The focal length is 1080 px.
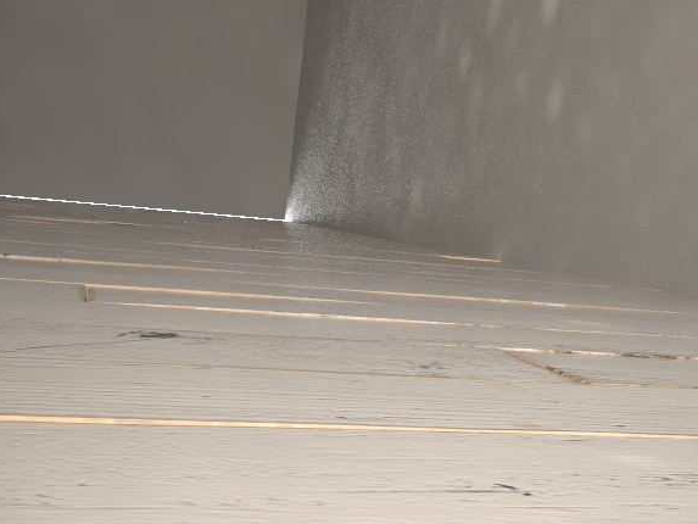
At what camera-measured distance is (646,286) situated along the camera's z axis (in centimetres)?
200

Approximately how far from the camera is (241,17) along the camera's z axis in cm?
550

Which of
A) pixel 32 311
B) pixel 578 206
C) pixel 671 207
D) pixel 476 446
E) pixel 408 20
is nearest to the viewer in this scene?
pixel 476 446

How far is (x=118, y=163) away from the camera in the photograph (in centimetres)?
542

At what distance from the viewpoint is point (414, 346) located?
82 cm

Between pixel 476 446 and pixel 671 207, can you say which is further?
pixel 671 207

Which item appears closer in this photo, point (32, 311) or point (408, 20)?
point (32, 311)

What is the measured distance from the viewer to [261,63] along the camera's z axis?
5545mm

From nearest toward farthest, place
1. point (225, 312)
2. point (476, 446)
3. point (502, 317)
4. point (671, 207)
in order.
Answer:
point (476, 446), point (225, 312), point (502, 317), point (671, 207)

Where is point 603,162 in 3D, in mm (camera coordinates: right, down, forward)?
(528, -204, 2199)

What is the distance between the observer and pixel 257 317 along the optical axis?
933 mm

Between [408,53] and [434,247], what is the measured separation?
80cm

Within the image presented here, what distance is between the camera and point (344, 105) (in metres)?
4.53

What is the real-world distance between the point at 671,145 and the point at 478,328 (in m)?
1.09

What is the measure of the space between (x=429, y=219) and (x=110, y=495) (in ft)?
9.70

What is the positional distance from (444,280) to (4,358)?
1.09m

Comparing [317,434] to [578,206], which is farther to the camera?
[578,206]

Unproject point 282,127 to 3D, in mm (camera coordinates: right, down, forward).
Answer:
(-347, -698, 5594)

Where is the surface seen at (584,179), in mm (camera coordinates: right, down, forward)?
(505, -175, 2282)

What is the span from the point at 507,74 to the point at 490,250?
1.51ft

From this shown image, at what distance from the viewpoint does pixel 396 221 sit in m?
3.64

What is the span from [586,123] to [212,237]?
913mm

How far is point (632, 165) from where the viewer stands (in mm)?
2076
